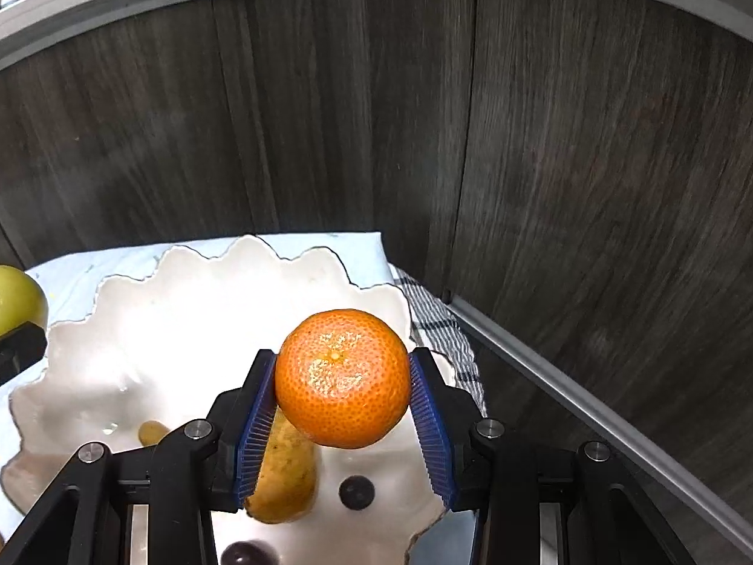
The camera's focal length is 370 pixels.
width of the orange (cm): 4.0
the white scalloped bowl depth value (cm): 27.0
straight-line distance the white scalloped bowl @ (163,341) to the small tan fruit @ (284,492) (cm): 16.5
